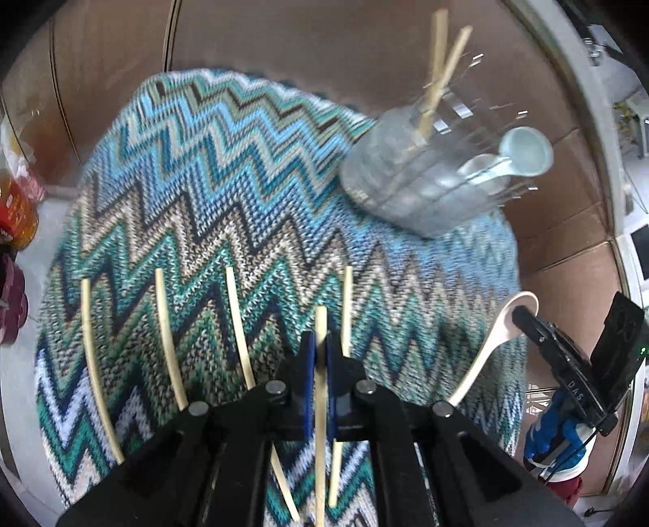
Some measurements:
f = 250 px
Question: what depth is the spot at x=248, y=126 at
Answer: about 203 mm

Question: The spot at x=265, y=140 — depth?
Answer: about 205 mm

Question: Please report the distance between the lens and the spot at x=445, y=352.
Answer: about 219 mm

Question: Can you tell how far the spot at x=159, y=130 is from the camera?
Answer: about 157 mm

Question: Work out which of the spot at x=166, y=328 and the spot at x=484, y=377 is closer to the camera.
Answer: the spot at x=166, y=328

Question: How far does the camera sit from the spot at x=480, y=226?
Answer: about 316 mm

Question: need distance the spot at x=248, y=126 to the spot at x=480, y=226
Answer: about 338 mm

